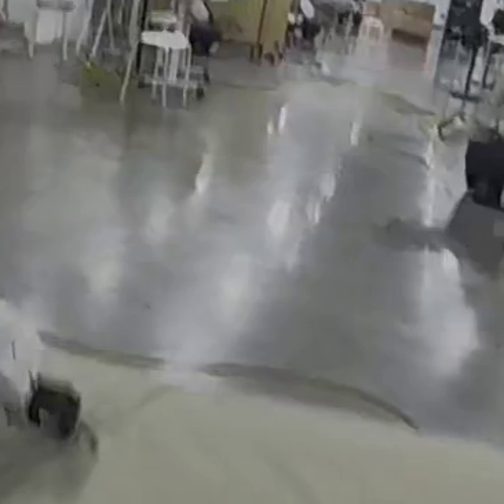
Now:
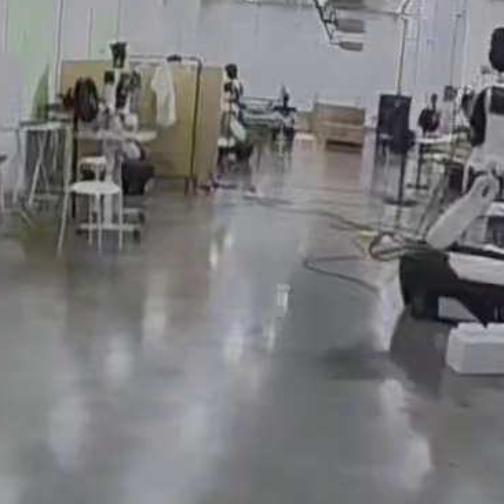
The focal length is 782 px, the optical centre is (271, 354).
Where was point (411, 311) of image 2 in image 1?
[473, 195]
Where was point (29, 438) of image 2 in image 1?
[76, 267]
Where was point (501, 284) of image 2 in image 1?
out of view
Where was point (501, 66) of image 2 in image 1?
out of view
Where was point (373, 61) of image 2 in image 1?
out of view
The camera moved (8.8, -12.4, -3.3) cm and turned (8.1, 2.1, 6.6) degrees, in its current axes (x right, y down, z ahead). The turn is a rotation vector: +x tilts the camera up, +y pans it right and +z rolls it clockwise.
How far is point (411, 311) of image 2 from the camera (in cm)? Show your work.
Same point in image 1: (473, 195)
Lens distortion: too large to triangulate
Depth ≈ 416.3 cm
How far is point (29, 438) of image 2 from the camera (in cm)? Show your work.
Same point in image 1: (76, 267)
Lens distortion: too large to triangulate
Depth ≈ 241.5 cm
